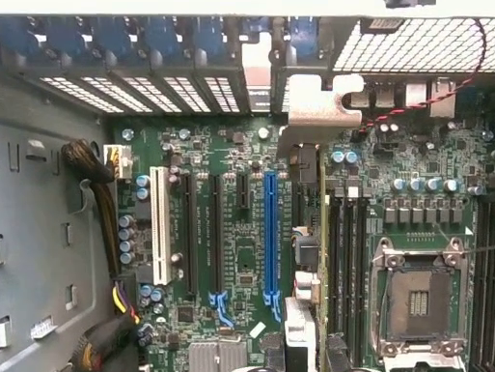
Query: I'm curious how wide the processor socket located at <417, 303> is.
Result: 0.078 metres
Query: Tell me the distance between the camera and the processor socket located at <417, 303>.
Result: 0.298 metres
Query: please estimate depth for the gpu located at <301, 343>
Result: 0.129 metres
